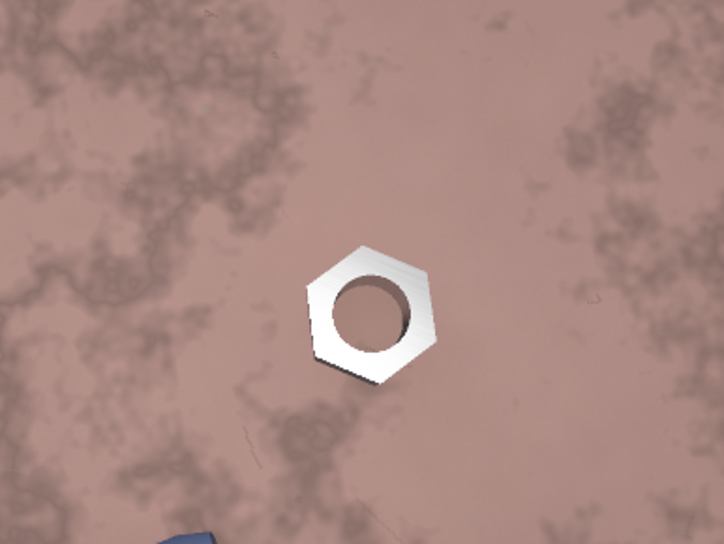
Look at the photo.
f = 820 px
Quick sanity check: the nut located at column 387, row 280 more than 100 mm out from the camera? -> Yes
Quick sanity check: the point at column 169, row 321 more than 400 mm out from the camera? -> No
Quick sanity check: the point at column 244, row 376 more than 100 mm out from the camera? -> Yes
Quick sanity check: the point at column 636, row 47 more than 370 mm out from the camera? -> No
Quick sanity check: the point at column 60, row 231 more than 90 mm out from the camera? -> Yes
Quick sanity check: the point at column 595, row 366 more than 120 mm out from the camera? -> Yes
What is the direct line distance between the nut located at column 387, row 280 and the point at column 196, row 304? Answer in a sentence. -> The actual distance between the nut located at column 387, row 280 and the point at column 196, row 304 is close to 44 mm.
